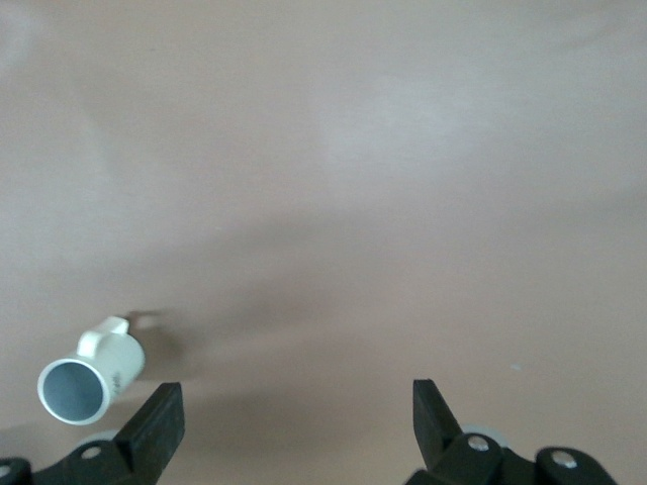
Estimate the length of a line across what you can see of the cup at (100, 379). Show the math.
True span ≈ 7.2 cm
Edges: (75, 351), (116, 397)
Span in the image = √((116 - 75)² + (397 - 351)²) = 62 px
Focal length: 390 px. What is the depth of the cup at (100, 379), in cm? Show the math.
Depth = focal length × true span / span in the image = 390 × 7.2 / 62 = 45.3 cm
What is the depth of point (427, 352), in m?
0.528
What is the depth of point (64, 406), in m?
0.464
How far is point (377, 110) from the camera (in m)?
0.472
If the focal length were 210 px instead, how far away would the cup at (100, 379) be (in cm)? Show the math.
Depth = focal length × true span / span in the image = 210 × 7.2 / 62 = 24.4 cm
